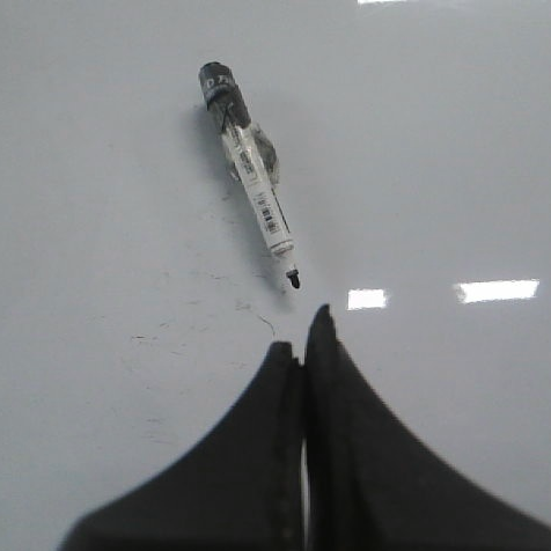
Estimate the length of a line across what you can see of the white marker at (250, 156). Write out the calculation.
True size: about 13.4 cm
Endpoints: (215, 62), (299, 283)
Apparent size = sqrt((299 - 215)^2 + (283 - 62)^2) = 236 px
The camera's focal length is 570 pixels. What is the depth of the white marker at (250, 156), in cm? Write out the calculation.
Distance from the camera = focal length * true size / apparent size = 570 * 13.4 / 236 = 32.4 cm
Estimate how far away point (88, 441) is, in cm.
31.9
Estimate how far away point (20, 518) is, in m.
0.314
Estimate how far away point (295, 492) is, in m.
0.078
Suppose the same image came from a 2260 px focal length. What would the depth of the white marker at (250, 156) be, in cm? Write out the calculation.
Distance from the camera = focal length * true size / apparent size = 2260 * 13.4 / 236 = 128.3 cm
